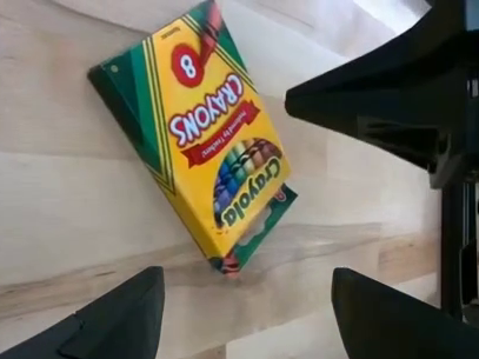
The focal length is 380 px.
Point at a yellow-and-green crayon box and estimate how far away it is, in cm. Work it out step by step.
Position in the image: (210, 134)
Edge pixels: (149, 36), (272, 227)
Span in pixels = sqrt((272 - 149)^2 + (227 - 36)^2) = 227 px
Real span: about 10.9 cm
Depth = focal length * real span / span in pixels = 380 * 10.9 / 227 = 18.2 cm
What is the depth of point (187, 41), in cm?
16.0
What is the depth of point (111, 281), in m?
0.15
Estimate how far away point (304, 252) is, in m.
0.24
